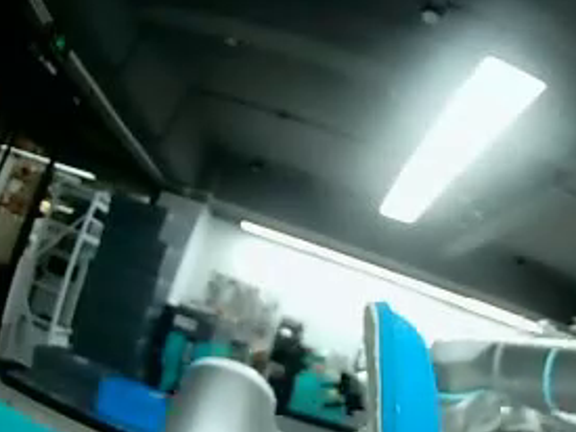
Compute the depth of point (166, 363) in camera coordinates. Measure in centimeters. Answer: 186.6
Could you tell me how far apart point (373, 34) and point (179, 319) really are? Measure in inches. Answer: 71.6
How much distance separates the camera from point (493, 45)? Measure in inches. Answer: 80.0
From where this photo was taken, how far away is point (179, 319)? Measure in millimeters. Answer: 1995
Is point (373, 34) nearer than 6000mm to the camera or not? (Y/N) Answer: Y.
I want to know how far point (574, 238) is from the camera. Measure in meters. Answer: 3.090
